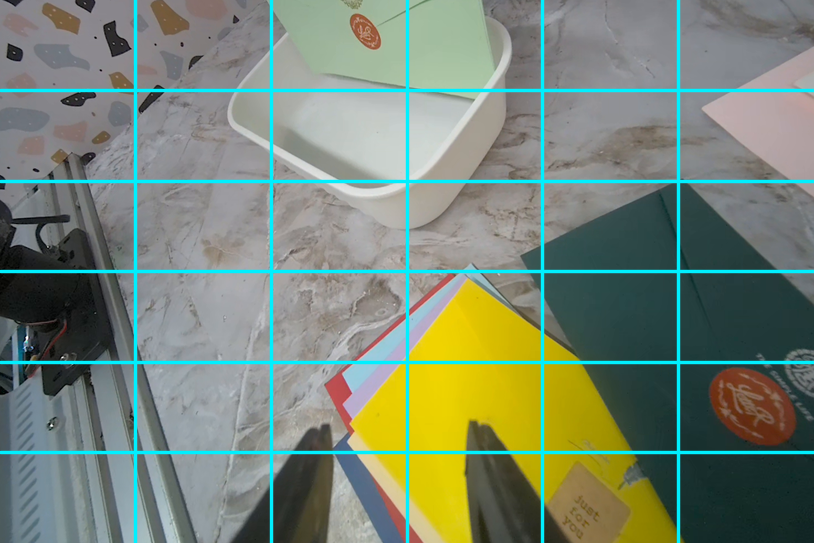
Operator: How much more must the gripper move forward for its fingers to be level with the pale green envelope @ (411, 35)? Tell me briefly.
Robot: 9.2 inches from the fingertips.
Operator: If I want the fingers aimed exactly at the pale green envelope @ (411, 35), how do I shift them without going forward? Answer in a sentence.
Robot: The move is 0.2 inches right and 3.4 inches up.
